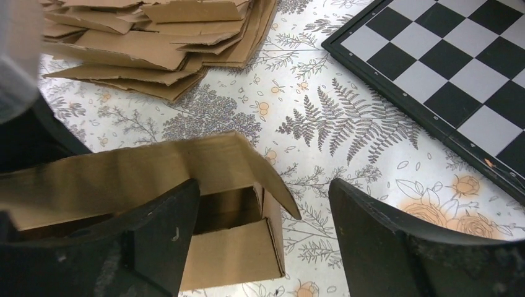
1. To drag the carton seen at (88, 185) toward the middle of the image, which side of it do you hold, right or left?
right
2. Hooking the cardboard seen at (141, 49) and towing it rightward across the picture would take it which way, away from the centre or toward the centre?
toward the centre
